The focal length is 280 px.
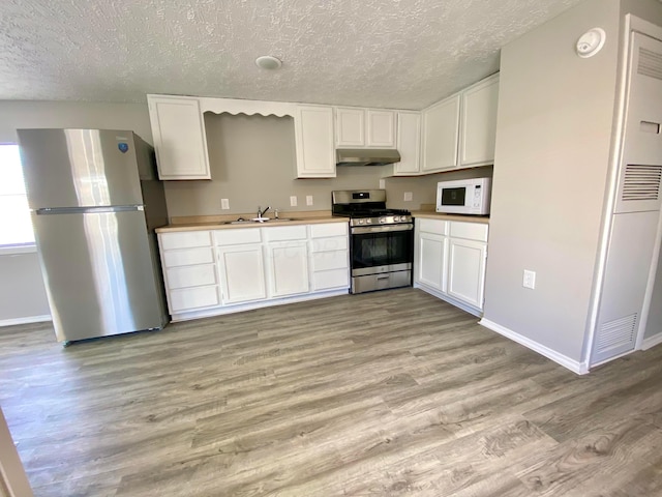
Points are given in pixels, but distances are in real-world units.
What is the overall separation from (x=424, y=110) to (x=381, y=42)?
1744 mm

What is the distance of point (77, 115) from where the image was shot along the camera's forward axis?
2805mm

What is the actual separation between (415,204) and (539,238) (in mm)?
2186

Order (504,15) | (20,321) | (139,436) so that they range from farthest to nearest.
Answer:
(20,321)
(504,15)
(139,436)

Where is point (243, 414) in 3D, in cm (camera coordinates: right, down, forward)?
(-49, 93, 155)

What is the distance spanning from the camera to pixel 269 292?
305 centimetres

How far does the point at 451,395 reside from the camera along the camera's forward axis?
1.63 m

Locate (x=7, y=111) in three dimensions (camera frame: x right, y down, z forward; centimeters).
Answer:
(-311, -132, 268)

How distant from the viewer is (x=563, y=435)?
1.34m

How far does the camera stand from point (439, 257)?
3055mm

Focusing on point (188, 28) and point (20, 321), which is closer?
point (188, 28)

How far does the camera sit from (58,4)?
4.80 feet

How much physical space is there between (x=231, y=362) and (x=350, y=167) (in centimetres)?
270

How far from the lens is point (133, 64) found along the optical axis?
6.90ft

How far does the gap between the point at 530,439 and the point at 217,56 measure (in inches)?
118

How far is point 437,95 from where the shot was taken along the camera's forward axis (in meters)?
3.02

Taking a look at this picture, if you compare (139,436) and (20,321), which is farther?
(20,321)

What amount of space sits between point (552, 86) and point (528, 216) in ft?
2.74

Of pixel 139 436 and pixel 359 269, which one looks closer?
pixel 139 436

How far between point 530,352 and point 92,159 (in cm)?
367

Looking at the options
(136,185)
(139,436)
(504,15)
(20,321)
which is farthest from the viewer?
(20,321)

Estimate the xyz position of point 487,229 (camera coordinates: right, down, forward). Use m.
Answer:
(1.34, -0.16, 2.38)

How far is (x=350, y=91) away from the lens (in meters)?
2.82
